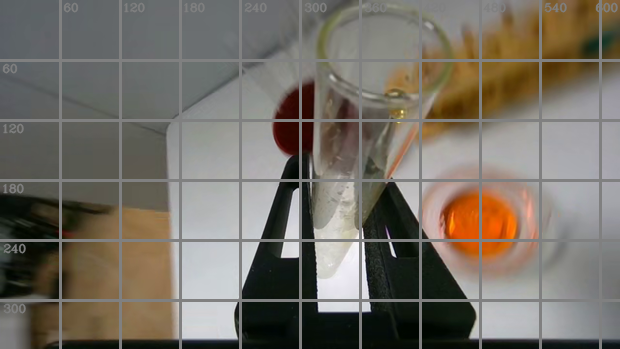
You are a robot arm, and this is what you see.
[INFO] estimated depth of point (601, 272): 9.4 inches.
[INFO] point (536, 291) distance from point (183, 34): 18.8 inches.
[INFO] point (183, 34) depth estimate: 16.3 inches.
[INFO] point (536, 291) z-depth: 10.1 inches.
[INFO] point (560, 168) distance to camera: 10.5 inches.
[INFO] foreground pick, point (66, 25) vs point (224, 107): Point (66, 25).
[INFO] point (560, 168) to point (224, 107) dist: 17.3 inches.
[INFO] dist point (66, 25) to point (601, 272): 22.8 inches.
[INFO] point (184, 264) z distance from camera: 18.3 inches.
